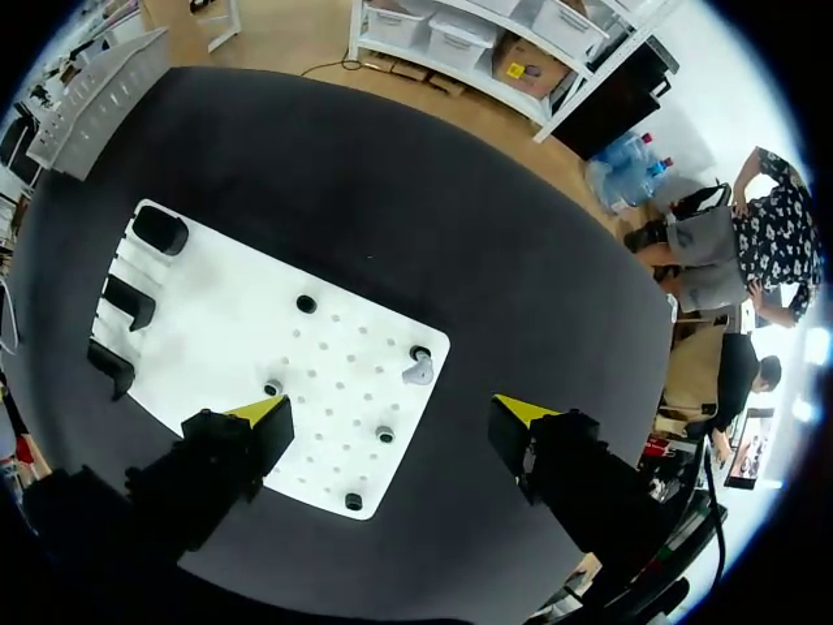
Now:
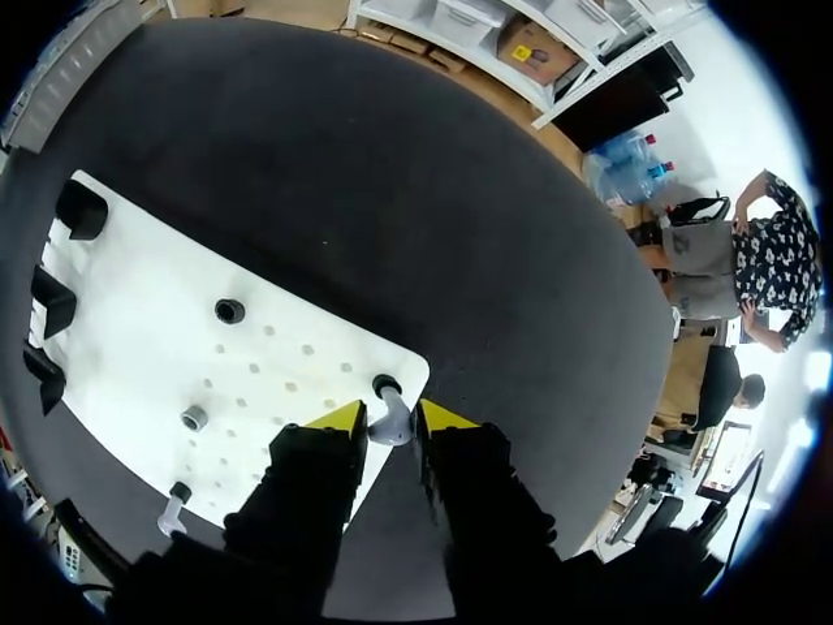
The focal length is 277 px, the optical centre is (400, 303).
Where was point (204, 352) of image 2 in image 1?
[284, 336]
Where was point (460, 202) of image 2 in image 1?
[464, 222]
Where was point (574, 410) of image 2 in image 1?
[575, 382]
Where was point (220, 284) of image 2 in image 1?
[296, 286]
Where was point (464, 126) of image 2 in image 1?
[463, 163]
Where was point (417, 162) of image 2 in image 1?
[430, 195]
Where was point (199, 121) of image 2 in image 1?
[259, 165]
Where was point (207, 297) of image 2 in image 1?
[286, 296]
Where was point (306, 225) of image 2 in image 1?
[357, 244]
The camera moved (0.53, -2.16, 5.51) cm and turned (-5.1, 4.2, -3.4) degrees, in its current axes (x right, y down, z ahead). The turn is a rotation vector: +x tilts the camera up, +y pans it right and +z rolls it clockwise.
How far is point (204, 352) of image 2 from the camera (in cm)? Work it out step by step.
Same point in image 1: (284, 336)
Lens distortion: too large to triangulate
Estimated depth ~ 10.7 cm
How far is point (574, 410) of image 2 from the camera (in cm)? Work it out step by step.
Same point in image 1: (575, 382)
Lens distortion: too large to triangulate
Estimated depth ~ 17.2 cm
